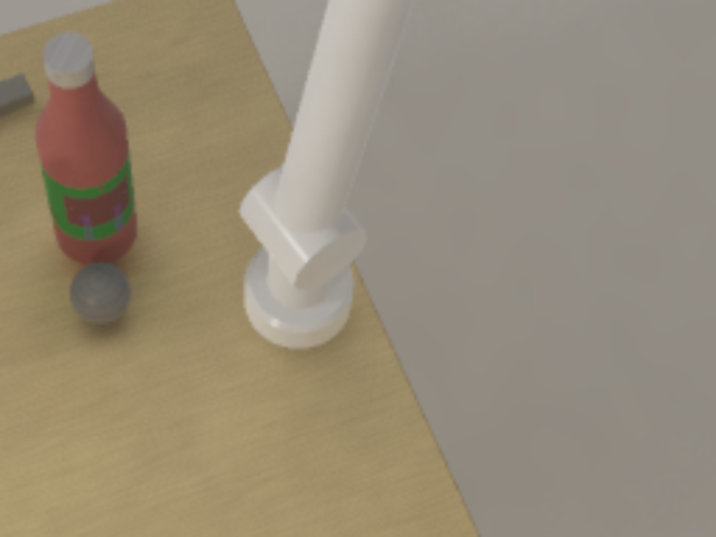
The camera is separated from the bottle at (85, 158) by one hundred six centimetres.
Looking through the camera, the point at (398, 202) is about one hundred ninety-five centimetres away.
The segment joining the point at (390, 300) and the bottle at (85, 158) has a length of eighty-seven centimetres.
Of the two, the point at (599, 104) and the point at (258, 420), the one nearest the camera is the point at (258, 420).
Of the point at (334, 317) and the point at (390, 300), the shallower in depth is the point at (334, 317).
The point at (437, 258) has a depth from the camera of one hundred ninety-three centimetres.
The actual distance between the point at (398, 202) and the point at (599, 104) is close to twenty-eight centimetres.
